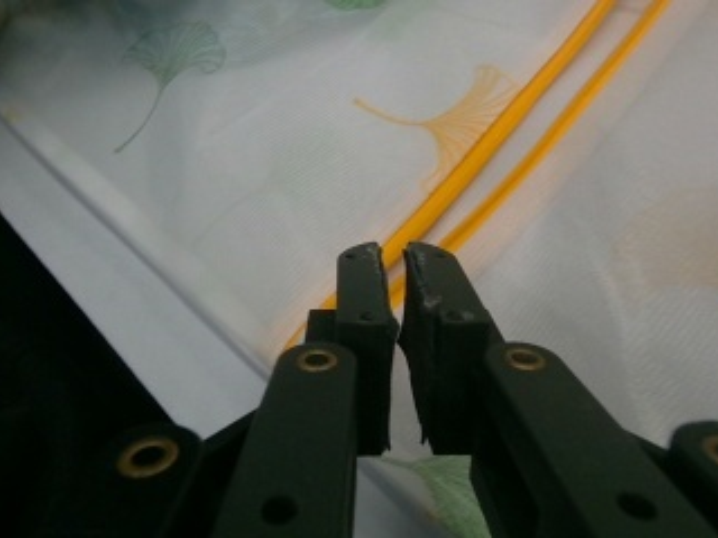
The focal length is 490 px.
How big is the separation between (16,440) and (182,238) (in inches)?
5.01

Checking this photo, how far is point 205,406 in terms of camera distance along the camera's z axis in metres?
0.138

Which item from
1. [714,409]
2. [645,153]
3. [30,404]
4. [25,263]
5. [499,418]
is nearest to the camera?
[499,418]

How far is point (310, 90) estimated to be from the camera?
191 millimetres

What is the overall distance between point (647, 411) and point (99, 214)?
0.614 feet

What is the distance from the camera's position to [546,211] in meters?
0.144

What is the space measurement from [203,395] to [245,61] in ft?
0.470

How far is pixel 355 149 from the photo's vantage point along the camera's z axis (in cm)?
17.2

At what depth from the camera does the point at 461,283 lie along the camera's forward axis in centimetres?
8.5

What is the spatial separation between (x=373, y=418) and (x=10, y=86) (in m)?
0.266

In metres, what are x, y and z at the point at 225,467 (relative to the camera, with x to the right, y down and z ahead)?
(-0.017, 0.025, 0.061)

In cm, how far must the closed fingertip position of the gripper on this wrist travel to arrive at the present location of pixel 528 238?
5.1

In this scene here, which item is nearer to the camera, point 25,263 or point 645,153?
point 645,153

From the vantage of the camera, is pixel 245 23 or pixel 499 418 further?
pixel 245 23

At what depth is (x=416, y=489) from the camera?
0.333 ft

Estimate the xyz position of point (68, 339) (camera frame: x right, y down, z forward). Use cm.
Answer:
(-14.2, 3.5, 23.9)

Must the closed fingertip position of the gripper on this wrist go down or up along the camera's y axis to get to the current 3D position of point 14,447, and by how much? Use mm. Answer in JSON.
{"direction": "down", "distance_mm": 69}

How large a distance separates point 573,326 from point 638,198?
0.046 meters

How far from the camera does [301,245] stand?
15.6 cm

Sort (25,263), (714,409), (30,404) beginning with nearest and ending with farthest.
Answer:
(714,409) → (30,404) → (25,263)

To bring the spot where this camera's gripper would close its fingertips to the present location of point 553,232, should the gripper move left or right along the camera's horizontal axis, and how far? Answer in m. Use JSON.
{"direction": "right", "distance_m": 0.046}

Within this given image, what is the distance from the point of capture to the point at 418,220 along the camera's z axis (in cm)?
15.0

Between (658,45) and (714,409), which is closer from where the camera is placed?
(714,409)

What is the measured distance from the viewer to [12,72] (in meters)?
0.247

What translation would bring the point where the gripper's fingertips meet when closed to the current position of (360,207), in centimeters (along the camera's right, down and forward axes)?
(-1.0, -2.6, 4.6)

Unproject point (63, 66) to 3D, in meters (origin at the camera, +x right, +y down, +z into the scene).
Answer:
(-0.144, -0.100, 0.239)

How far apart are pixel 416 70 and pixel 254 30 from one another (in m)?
0.083
